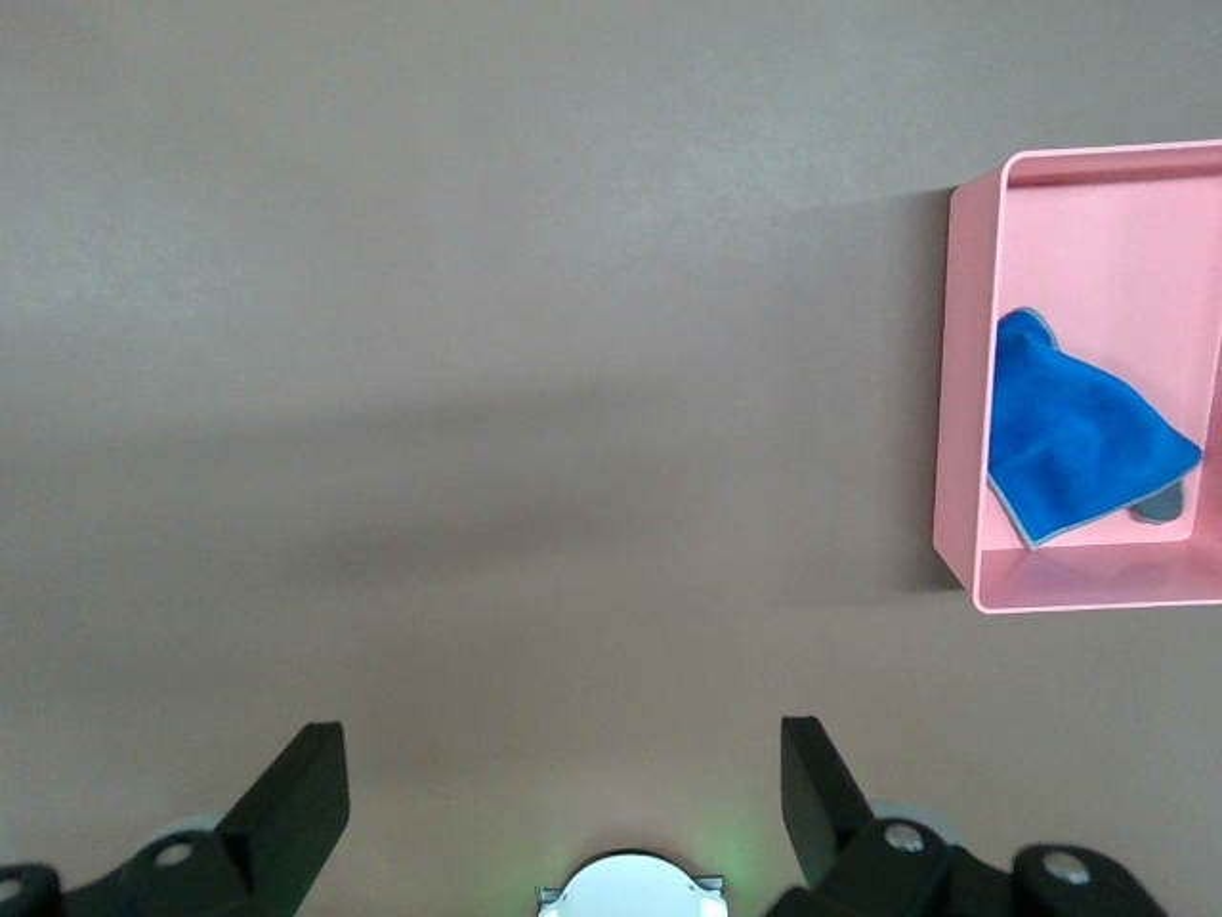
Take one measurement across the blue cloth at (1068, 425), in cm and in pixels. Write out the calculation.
Physical span ≈ 12.8 cm
Edge pixels: (1001, 500), (1112, 377)
Span in the image = √((1112 − 1001)² + (500 − 377)²) = 166 px
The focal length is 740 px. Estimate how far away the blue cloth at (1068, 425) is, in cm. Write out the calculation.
Depth = focal length × physical span / span in the image = 740 × 12.8 / 166 = 57.1 cm
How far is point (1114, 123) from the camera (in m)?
0.551
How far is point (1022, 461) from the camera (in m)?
0.604
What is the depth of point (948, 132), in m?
0.555
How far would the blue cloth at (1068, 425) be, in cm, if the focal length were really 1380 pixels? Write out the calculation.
Depth = focal length × physical span / span in the image = 1380 × 12.8 / 166 = 106.4 cm
